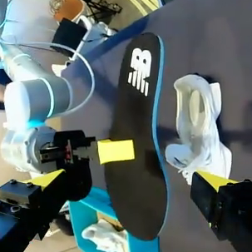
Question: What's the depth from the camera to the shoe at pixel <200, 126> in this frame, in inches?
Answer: 13.3 inches.

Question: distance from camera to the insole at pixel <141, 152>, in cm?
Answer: 18.8 centimeters.

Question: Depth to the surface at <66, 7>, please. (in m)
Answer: 1.451 meters.

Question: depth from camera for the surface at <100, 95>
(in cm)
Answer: 72.3 centimeters.

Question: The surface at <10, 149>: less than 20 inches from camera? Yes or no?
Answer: Yes.

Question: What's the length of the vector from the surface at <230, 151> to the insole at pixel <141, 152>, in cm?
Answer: 28.6 centimeters.

